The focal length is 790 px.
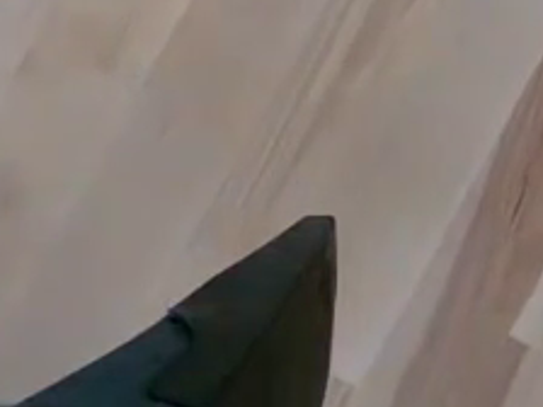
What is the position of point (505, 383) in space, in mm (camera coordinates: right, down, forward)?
(97, 75, 322)

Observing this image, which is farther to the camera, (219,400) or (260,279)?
(260,279)

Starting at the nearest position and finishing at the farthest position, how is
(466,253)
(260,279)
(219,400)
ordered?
(219,400), (260,279), (466,253)

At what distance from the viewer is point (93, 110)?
1.061 ft

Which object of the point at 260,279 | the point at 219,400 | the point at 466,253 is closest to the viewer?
the point at 219,400

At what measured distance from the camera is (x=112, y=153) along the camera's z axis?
0.325m

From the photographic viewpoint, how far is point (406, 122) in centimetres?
31.4

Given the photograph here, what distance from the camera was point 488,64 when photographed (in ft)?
1.012

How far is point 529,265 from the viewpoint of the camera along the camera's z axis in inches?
12.43

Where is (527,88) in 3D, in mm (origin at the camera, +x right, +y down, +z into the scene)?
(105, -47, 308)

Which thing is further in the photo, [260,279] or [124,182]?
[124,182]

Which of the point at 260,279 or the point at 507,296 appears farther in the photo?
the point at 507,296

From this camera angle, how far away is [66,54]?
322mm

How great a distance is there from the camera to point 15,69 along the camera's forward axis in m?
0.324

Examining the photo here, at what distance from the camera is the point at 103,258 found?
330 mm

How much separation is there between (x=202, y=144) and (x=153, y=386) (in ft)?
0.849

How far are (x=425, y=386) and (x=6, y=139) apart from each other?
7.60 inches

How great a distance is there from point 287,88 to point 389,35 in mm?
46

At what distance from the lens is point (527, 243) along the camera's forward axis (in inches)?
12.40

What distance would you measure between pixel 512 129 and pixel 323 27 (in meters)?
0.088

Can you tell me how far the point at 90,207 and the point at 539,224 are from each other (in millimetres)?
180

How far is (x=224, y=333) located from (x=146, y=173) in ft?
0.837

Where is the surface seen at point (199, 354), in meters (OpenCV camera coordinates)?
(-0.006, 0.013, 0.071)
